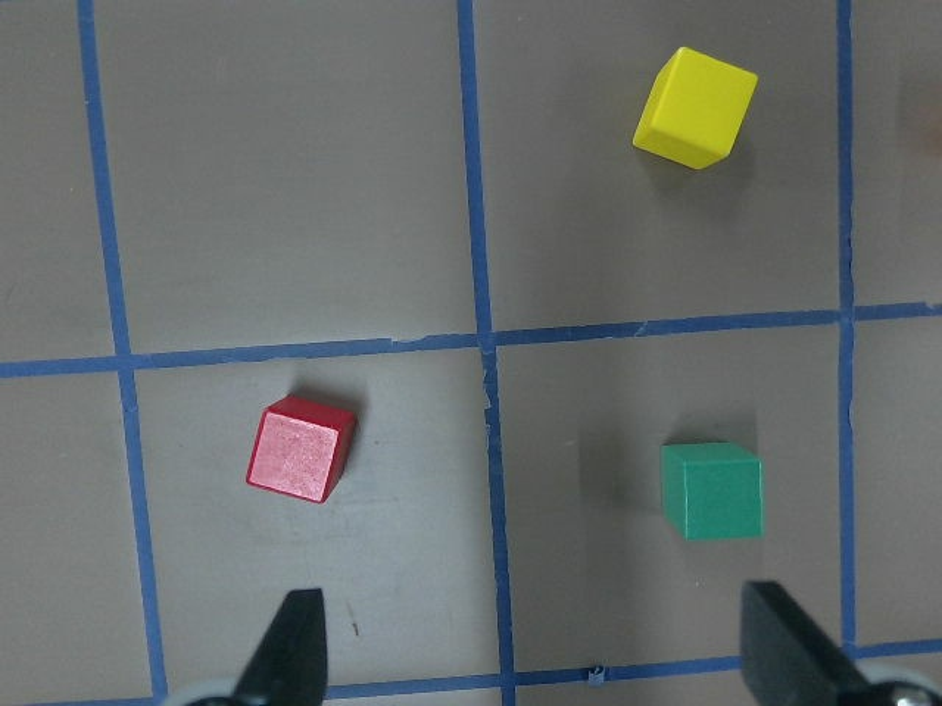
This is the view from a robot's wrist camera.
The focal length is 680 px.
**Is the yellow cube located at (701, 94) to the left or right of the red block located at (302, 441) in the image?**
Right.

**Image-space vertical direction needed to move the green cube located at (711, 481) onto the yellow cube located at (701, 94): up or down?**
Up.

**With the red block located at (302, 441) as the reference, is the green cube located at (711, 481) to its left or right in the image?**
Right.

**To be placed on the yellow cube located at (701, 94), does the red block located at (302, 441) have to go down or up in the frame?**
Up.

